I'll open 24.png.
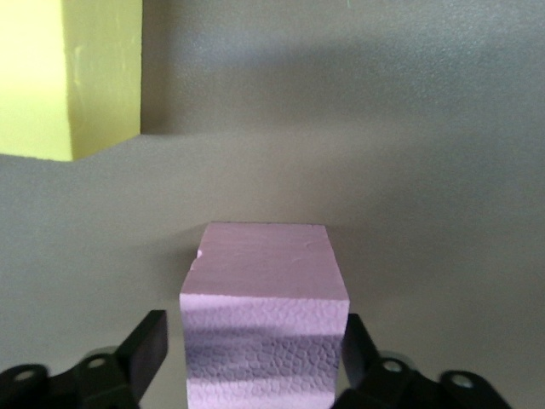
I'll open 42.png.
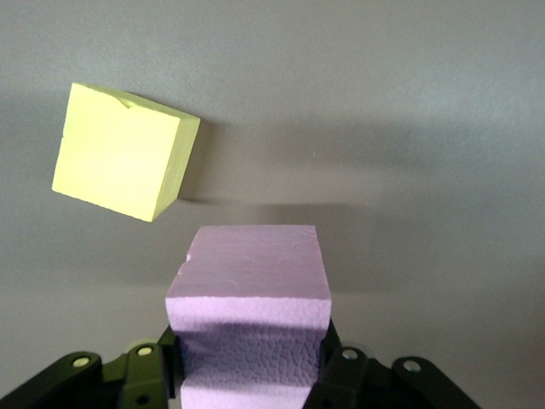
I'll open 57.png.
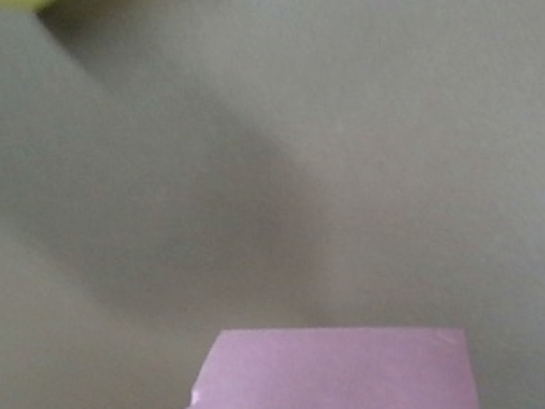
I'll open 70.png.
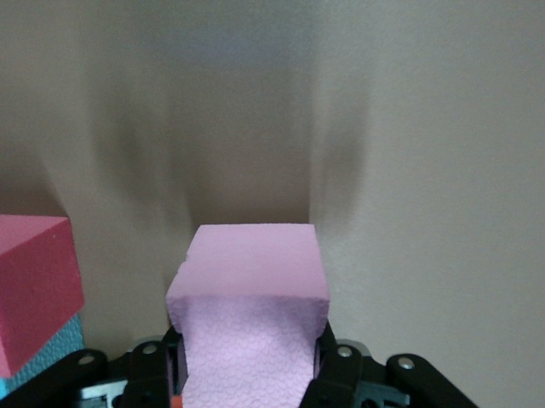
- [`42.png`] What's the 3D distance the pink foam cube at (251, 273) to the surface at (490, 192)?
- roughly 219 mm
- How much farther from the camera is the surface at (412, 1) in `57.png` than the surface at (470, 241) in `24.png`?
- 60 mm
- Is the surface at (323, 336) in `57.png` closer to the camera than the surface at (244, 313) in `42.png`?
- no
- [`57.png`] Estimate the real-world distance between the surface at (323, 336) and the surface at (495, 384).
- roughly 131 mm
